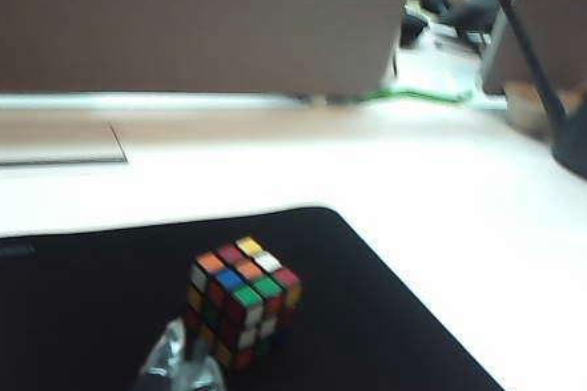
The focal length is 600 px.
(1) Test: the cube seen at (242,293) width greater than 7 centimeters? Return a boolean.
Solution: True
